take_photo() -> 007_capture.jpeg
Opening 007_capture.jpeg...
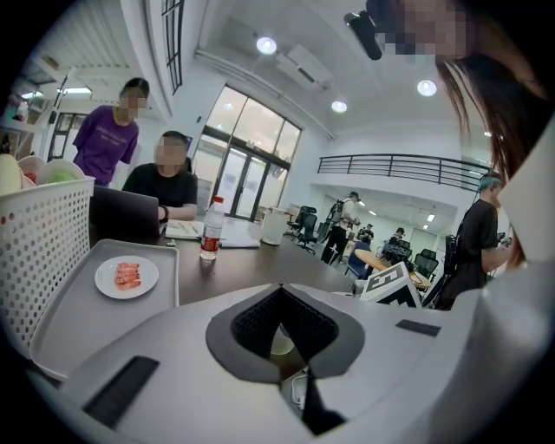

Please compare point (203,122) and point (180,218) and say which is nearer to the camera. point (180,218)
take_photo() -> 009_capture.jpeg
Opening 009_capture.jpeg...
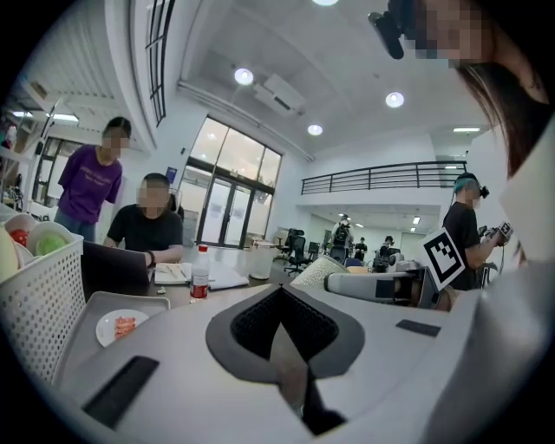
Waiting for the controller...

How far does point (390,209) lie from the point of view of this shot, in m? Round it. 3.4
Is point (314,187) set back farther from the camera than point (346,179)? Yes
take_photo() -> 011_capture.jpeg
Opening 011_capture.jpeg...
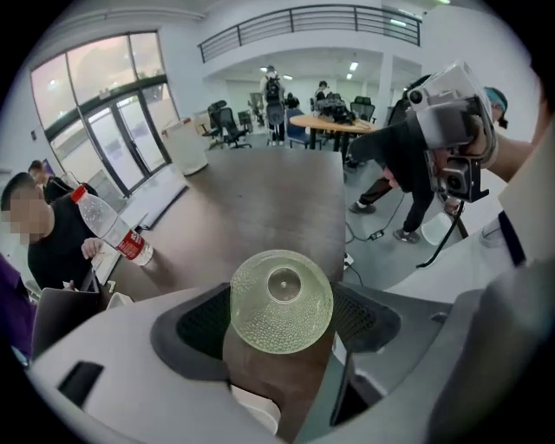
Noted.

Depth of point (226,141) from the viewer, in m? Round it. 2.3
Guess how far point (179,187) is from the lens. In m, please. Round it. 0.4
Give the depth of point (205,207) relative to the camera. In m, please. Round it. 0.3
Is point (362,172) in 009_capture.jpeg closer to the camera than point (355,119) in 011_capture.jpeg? No
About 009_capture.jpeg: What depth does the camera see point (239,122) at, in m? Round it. 3.9
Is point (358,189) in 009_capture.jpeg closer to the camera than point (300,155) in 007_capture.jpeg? Yes
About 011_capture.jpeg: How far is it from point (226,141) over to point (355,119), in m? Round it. 2.3
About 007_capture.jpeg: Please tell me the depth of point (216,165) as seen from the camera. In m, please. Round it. 3.7
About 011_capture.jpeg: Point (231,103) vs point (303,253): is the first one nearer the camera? No
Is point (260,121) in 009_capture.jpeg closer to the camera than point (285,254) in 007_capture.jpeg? No
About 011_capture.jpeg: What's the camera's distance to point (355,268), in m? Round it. 0.9
